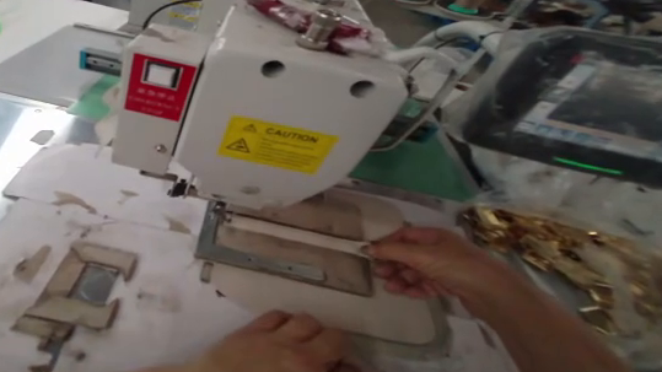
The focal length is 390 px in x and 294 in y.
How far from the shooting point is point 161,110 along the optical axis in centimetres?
21.3

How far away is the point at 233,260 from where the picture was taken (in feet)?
1.197

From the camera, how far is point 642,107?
0.398m

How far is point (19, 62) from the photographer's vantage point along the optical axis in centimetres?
46.9

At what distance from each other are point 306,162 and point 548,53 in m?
0.225

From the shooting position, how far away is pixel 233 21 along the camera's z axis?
0.224 metres

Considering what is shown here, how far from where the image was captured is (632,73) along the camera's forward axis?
368 millimetres

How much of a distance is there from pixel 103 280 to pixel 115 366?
73 millimetres

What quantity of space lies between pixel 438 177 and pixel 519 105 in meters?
0.256

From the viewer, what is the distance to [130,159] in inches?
9.91

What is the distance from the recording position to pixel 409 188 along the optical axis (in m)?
0.575

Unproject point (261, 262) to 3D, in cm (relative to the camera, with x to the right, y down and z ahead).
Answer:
(-6.3, 8.9, 37.5)

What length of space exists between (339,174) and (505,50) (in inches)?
8.13

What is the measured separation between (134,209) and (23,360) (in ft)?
0.545

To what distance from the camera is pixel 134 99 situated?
203 millimetres

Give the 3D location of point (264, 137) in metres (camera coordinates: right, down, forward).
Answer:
(-0.037, -0.036, 0.230)

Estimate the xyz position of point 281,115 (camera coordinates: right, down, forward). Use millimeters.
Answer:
(-25, -51, 217)
